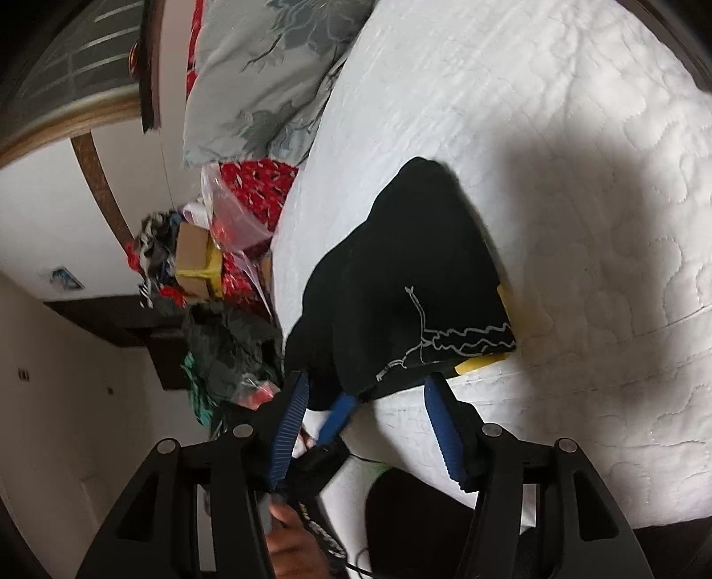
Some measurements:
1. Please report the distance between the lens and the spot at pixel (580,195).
7.7 cm
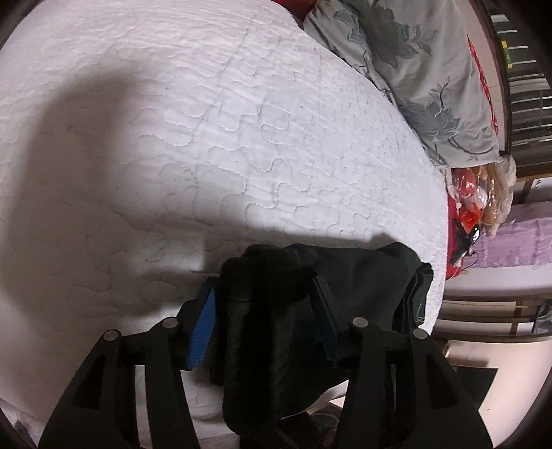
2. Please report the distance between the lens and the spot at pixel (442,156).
43.3 cm
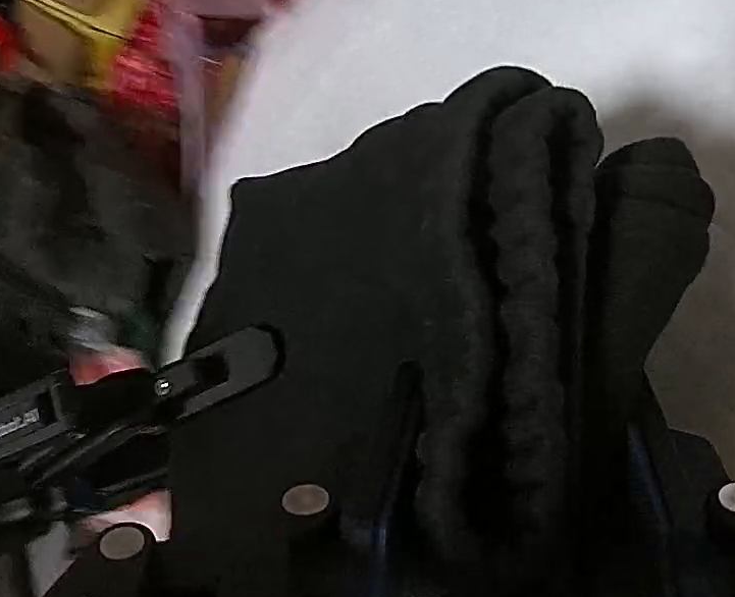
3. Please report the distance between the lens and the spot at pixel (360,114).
38.5 cm
